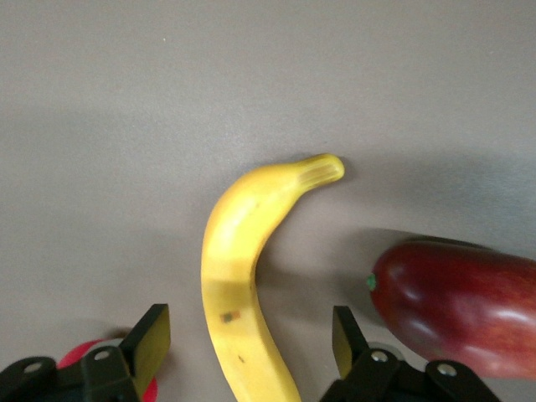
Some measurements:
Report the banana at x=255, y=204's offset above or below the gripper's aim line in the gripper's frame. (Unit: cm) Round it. 6 cm up.
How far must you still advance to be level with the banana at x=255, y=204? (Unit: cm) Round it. Roughly 3 cm.
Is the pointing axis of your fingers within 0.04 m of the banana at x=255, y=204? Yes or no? No.
